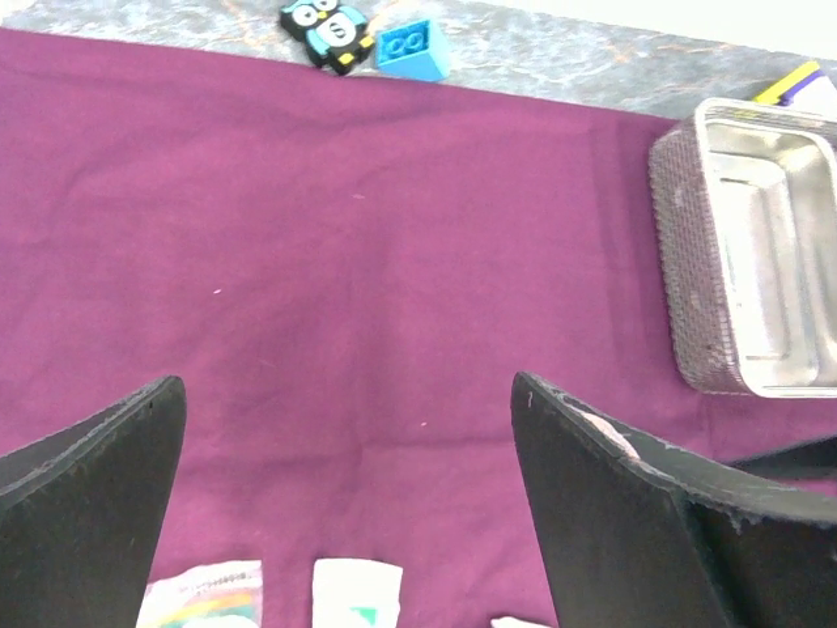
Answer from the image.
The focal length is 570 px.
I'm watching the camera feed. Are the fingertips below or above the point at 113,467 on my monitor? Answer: Above.
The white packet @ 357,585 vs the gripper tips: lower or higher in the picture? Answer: Lower.
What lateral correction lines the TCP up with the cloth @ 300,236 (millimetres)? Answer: Left 36 millimetres.
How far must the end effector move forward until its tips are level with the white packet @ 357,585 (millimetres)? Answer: Approx. 20 millimetres.
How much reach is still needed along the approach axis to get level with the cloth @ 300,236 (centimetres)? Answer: Approx. 23.5 centimetres.
